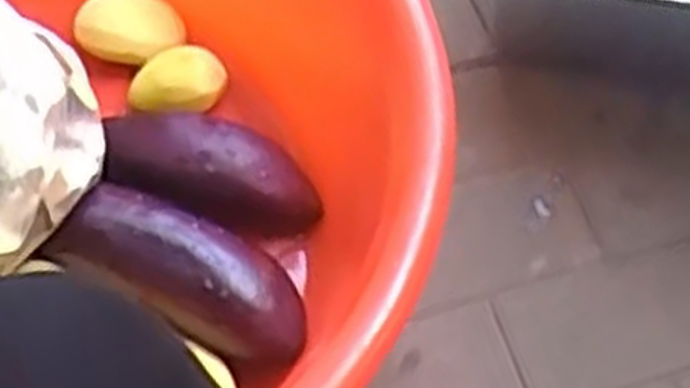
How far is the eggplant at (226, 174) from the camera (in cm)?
89.7
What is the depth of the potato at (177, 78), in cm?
94.8
